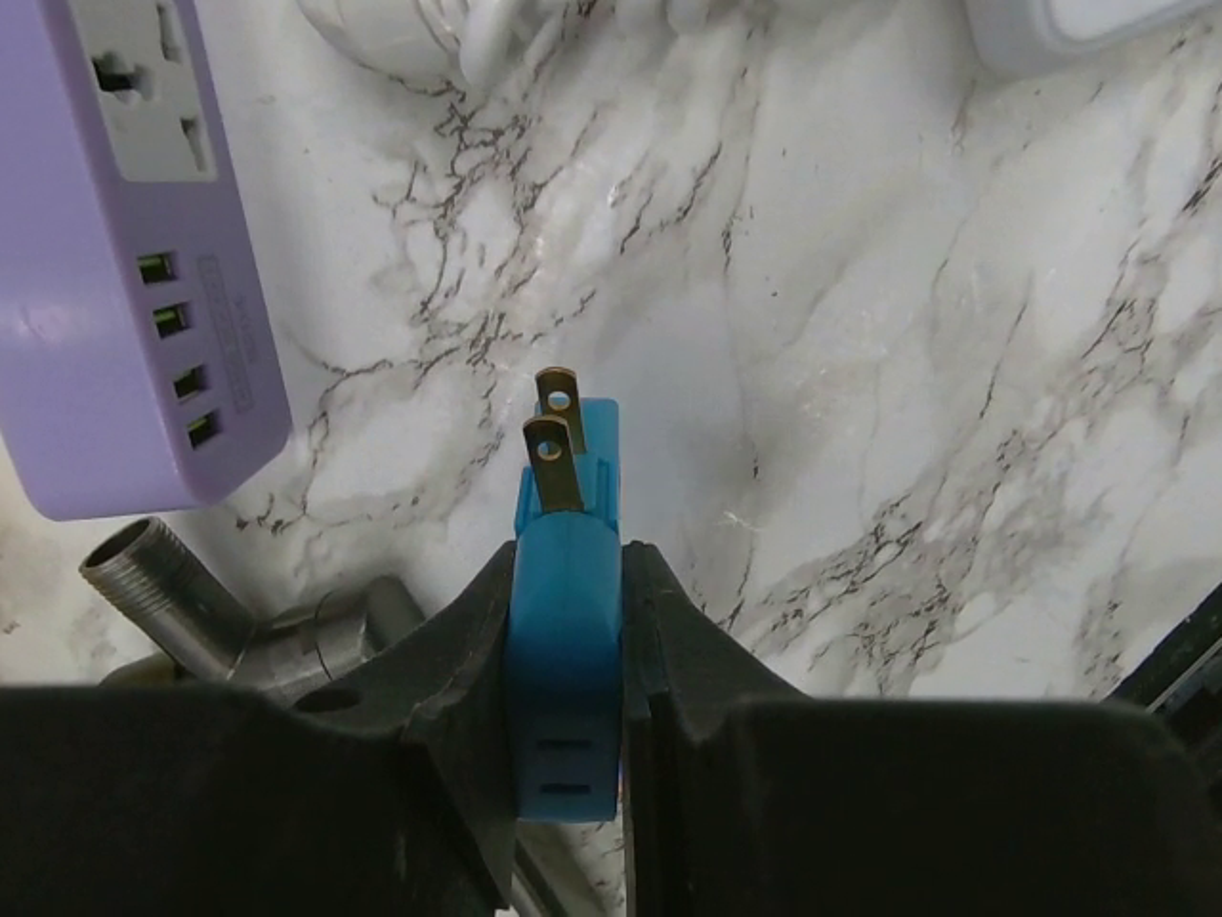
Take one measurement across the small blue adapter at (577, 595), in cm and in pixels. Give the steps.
True size ≈ 1.5 cm
Edges: (513, 595), (620, 596)
Apparent size = √((620 - 513)² + (596 - 595)²) = 107 px
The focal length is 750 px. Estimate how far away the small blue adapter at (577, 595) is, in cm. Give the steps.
Depth = focal length · true size / apparent size = 750 · 1.5 / 107 = 10.5 cm
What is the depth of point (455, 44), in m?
0.12
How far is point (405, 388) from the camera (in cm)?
18.0
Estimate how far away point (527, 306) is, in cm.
17.0
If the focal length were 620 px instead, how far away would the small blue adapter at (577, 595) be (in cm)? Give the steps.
Depth = focal length · true size / apparent size = 620 · 1.5 / 107 = 8.7 cm
